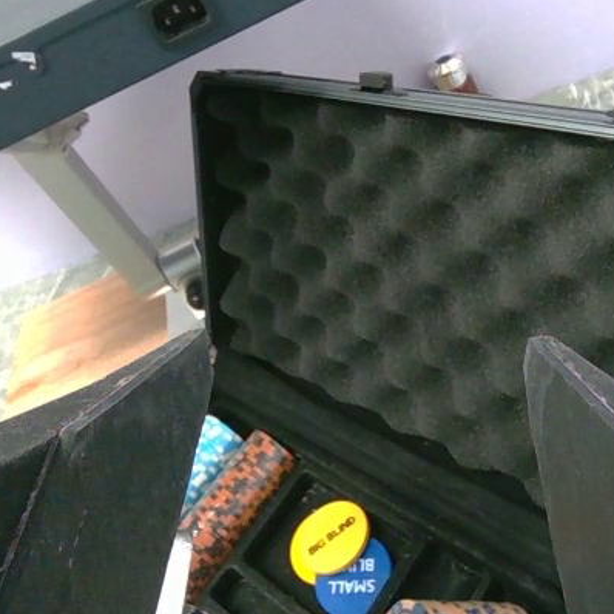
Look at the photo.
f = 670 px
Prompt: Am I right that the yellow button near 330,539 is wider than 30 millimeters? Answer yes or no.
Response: yes

